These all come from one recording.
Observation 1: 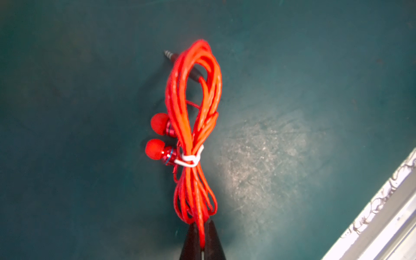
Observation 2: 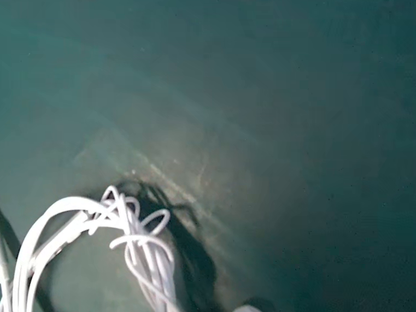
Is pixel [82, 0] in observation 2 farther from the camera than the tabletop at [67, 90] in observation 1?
yes
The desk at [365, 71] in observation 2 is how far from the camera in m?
0.114 m
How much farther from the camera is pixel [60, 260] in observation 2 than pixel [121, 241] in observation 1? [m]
0.040 m
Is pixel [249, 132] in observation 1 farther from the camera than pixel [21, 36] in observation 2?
no
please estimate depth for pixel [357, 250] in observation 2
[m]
0.116 m
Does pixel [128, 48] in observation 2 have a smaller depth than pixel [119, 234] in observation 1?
no
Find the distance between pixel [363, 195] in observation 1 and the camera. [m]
0.108 m
